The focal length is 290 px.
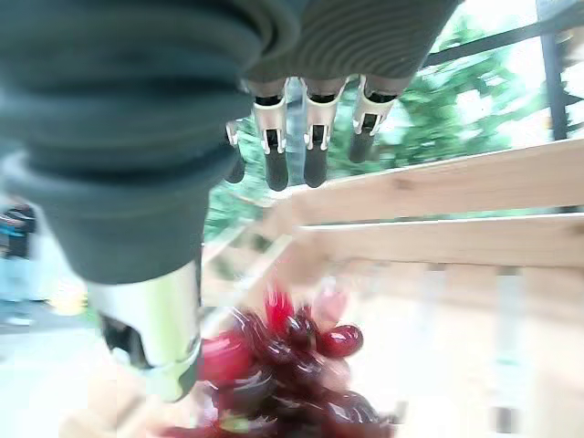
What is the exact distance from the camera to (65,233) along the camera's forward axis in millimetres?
63

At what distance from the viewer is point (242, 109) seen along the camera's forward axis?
0.060 meters

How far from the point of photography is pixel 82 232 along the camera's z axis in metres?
0.063

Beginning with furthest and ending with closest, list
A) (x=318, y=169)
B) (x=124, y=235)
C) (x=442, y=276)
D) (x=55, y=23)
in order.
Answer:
1. (x=442, y=276)
2. (x=318, y=169)
3. (x=124, y=235)
4. (x=55, y=23)

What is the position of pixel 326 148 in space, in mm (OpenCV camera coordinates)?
(29, -51, 174)

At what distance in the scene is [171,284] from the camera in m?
0.080

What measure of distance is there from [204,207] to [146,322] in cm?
3.8

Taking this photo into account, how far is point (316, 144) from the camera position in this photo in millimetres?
170

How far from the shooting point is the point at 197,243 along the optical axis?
3.15 inches

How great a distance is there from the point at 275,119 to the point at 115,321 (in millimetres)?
121

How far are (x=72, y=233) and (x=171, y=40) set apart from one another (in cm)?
4.5

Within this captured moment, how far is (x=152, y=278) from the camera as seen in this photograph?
0.076m

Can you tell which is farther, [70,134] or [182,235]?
[182,235]

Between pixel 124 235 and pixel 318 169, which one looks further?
pixel 318 169

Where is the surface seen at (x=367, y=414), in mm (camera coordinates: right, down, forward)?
(45, 91, 145)

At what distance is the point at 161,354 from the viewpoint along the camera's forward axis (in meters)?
0.090

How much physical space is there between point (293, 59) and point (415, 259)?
334mm

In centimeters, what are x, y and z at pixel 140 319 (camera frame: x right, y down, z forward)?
(-3.9, 2.5, 8.2)

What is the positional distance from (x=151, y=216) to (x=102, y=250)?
0.015 metres

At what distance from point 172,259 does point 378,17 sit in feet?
0.243

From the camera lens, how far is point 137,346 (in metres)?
0.086

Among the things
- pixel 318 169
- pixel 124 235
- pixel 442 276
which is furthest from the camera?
pixel 442 276
